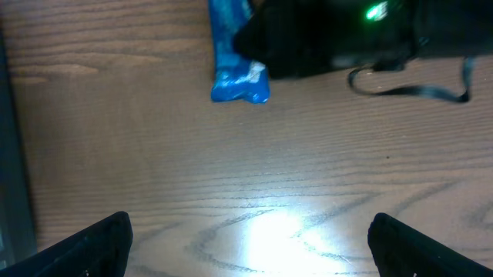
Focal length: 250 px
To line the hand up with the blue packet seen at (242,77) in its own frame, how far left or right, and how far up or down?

Aligning the claw with the blue packet seen at (242,77) in the gripper's frame takes 0.5 centimeters to the left and 2.1 centimeters up.

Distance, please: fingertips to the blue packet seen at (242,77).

The straight-line distance between the gripper tips and the blue packet seen at (242,77) is 16.9 centimeters.

